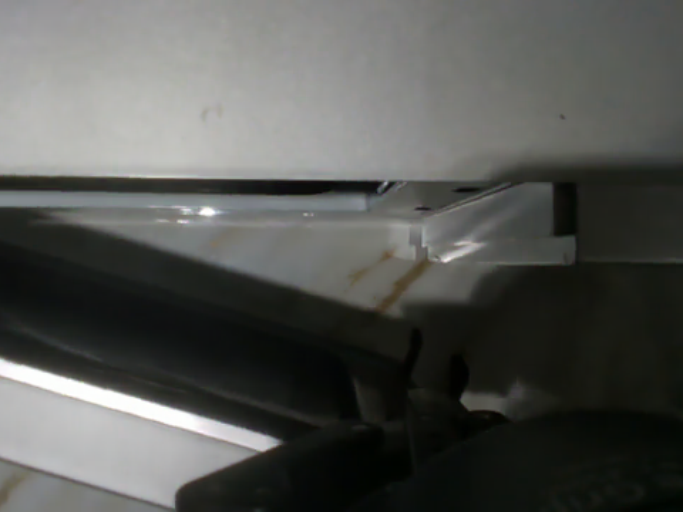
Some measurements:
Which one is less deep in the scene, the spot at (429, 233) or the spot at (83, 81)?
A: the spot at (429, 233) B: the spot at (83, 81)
B
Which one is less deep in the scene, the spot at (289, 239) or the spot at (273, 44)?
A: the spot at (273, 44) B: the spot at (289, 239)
A
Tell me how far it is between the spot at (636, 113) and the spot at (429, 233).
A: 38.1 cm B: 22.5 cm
B
